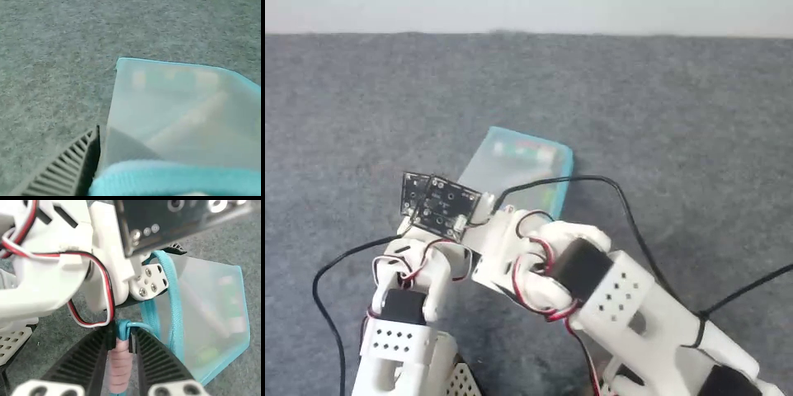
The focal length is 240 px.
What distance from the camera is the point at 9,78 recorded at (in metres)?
0.25

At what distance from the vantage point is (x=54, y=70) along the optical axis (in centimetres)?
25.6

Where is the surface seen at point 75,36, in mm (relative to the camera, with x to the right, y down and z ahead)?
(-63, -72, 282)

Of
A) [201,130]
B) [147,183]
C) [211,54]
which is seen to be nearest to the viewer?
[147,183]

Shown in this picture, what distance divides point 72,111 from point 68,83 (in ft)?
0.11

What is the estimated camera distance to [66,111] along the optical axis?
0.755 feet

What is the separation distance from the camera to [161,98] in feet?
0.71

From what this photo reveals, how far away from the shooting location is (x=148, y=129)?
0.656ft

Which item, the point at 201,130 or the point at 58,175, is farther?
the point at 201,130

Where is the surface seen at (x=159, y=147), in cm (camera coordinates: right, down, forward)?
(2.2, 3.9, 19.3)

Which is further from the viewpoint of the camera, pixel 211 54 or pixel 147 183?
pixel 211 54

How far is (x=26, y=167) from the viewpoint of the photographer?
20.2 centimetres

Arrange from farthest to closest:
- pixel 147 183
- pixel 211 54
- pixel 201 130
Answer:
1. pixel 211 54
2. pixel 201 130
3. pixel 147 183

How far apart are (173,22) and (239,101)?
13.0 cm

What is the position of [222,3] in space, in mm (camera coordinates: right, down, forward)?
(116, -119, 310)

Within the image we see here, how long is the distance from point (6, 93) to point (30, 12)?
0.12 m

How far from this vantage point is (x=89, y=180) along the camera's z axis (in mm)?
99

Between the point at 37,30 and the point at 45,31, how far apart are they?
0.035ft

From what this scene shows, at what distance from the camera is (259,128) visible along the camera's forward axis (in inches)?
7.76

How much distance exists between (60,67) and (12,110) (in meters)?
0.06

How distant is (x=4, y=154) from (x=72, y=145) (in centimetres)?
13.0

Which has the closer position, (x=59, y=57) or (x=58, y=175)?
(x=58, y=175)

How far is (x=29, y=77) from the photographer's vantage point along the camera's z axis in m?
0.25
